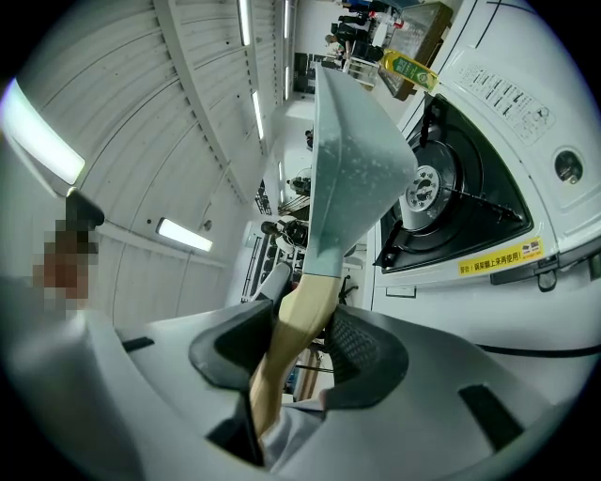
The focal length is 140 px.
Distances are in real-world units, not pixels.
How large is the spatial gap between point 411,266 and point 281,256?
138.02 inches

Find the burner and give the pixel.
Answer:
(434,193)

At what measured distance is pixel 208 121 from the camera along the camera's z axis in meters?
1.614

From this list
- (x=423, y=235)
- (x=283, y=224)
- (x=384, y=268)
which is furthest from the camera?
(x=283, y=224)

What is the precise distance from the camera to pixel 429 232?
144mm

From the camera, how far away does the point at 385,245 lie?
20.8 cm

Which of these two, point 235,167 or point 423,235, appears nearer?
point 423,235

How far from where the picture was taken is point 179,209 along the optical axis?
1853 millimetres

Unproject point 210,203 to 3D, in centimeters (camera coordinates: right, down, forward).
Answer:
(-163.5, -59.3, 230.2)

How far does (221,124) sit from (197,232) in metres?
2.186

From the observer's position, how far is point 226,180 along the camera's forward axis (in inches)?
119.61

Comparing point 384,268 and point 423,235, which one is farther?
point 384,268

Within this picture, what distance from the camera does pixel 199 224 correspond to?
2.361 meters

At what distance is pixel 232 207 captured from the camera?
3.647 meters

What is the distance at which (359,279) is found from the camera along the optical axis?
2243 mm

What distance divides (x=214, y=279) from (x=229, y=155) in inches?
120.00

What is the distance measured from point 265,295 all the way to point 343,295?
2555 mm

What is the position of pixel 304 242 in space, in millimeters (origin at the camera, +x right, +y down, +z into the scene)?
(53, 84, 1680)
